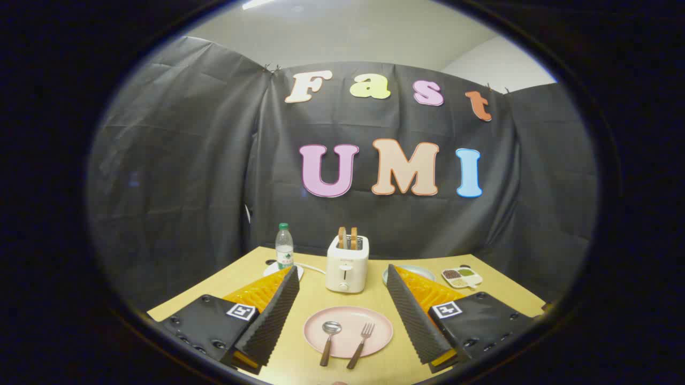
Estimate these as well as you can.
nearer item, the pink plate at 350,316 vs the point at 466,112 = The pink plate at 350,316
the white toaster at 347,264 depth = 479 mm
the point at 379,166 camera range = 858 mm
d(the point at 325,137, the pink plate at 350,316) = 895 mm
camera range gap the point at 325,137 over the point at 205,171 = 238 mm
